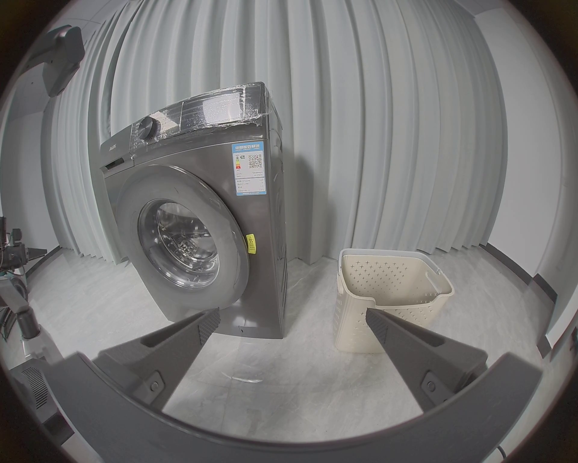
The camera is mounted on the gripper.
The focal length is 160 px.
Estimate the distance from the camera to the spot at pixel (176, 293). It's about 47.1 cm away.
From where the camera sits, does the spot at pixel (398, 161) lie nearer than the spot at pixel (235, 276)? Answer yes or no. no
Range to the spot at pixel (275, 180)? Around 40.2 cm.
which one is more distant the spot at pixel (373, 99) or the spot at pixel (370, 305) The spot at pixel (373, 99).
